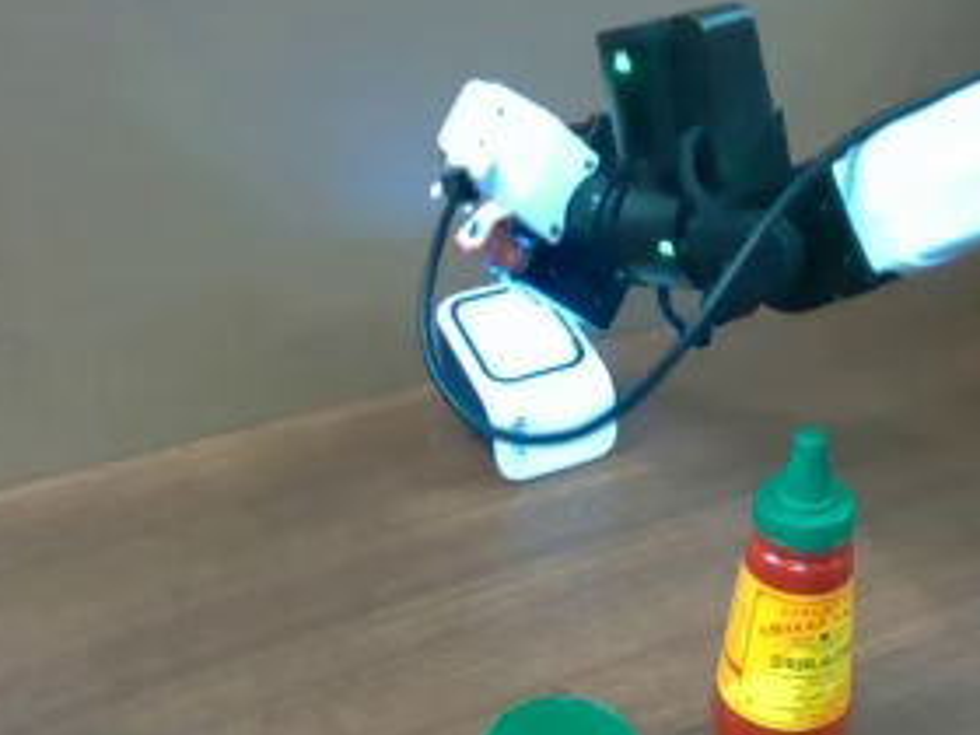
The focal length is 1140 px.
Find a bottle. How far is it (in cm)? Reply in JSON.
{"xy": [789, 642], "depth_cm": 47.1}
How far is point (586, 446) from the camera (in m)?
0.746
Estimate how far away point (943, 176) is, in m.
0.409
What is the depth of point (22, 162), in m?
0.665
